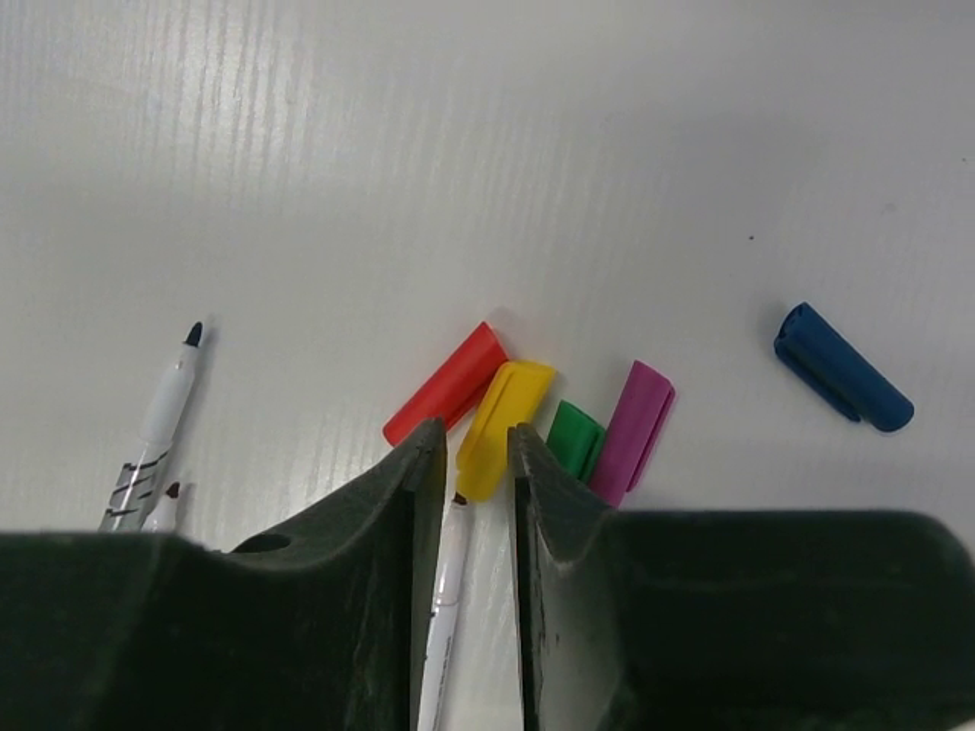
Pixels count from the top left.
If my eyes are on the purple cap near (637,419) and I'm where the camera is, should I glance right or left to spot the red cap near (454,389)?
left
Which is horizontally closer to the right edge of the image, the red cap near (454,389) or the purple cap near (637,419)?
the purple cap
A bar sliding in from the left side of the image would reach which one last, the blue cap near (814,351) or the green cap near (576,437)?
the blue cap
